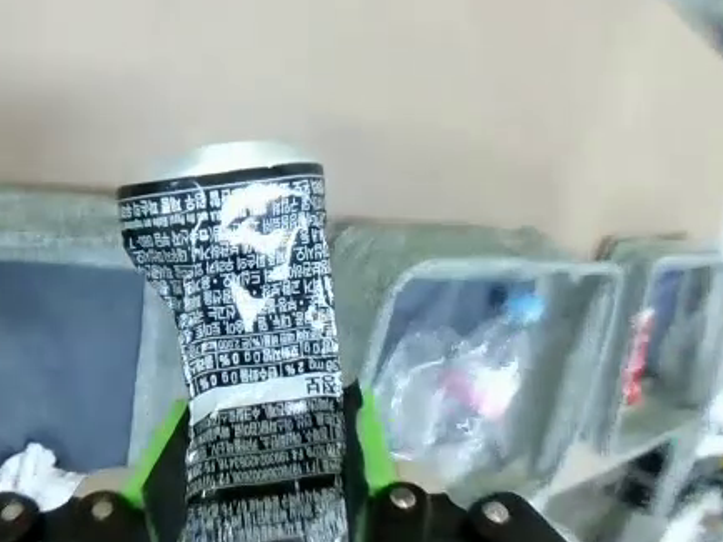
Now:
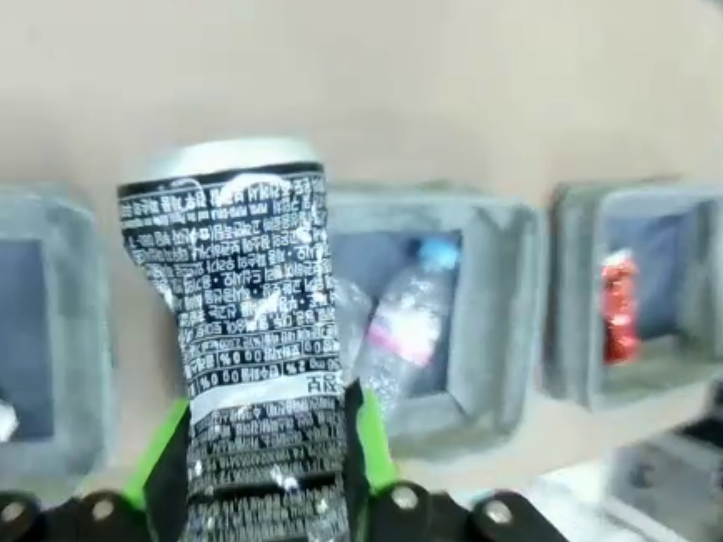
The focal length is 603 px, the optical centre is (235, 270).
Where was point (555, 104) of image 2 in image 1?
[615, 161]
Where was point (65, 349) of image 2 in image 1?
[147, 401]
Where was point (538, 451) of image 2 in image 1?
hidden
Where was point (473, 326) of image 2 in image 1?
[524, 373]
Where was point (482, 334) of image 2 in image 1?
[531, 381]
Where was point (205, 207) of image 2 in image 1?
moved
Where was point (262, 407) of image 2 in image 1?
moved
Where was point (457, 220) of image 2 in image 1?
[532, 272]
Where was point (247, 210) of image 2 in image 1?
moved
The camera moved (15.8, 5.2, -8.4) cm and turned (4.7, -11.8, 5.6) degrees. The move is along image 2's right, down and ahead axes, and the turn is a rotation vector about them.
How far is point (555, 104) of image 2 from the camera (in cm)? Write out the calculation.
Match in image 1: (615, 161)
Lens distortion: too large to triangulate
Estimated depth ≈ 52.9 cm
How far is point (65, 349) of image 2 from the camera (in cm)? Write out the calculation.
Match in image 1: (147, 401)
Lens distortion: small
Corrected for the turn = (147, 401) rotated by (-4.7, 11.8, -5.6) degrees = (287, 455)
Disparity in x = 287 − 65 = 222 px
Pixels from centre = 287 − 235 = 52 px
Depth = (focal length × move right − pixels from centre × move ahead) ÷ disparity = (603 × 15.8 − 52 × (-8.4)) ÷ 222 = (9527.4 − (-436.8)) ÷ 222 = 9964.2 ÷ 222 = 44.9 cm
